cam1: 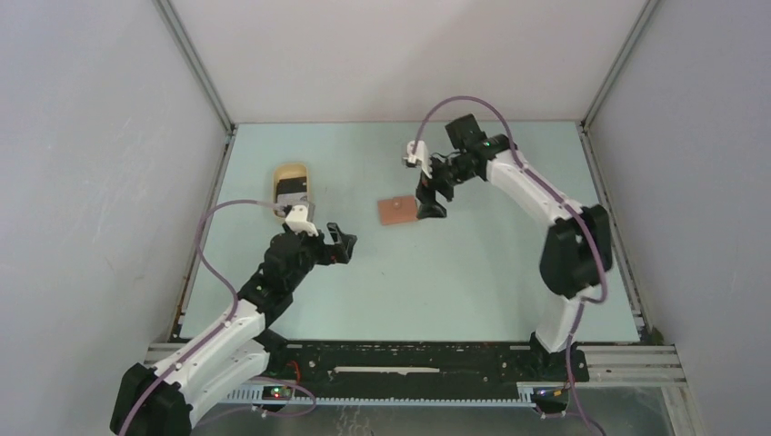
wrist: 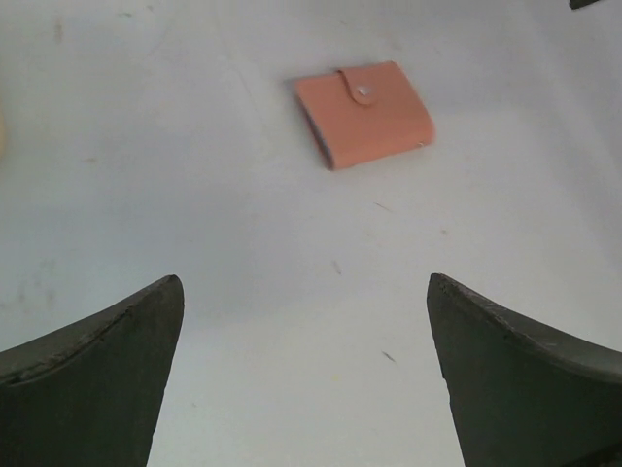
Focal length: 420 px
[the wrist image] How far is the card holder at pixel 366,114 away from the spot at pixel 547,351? ~27.2 centimetres.
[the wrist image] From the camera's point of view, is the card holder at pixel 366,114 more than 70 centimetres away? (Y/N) N.
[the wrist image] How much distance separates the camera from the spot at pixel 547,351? ~8.0 centimetres.
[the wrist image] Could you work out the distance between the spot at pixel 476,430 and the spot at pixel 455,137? ~32.2 centimetres.
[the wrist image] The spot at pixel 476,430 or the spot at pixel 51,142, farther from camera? The spot at pixel 51,142.
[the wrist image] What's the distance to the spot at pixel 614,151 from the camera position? ~46.9 centimetres.
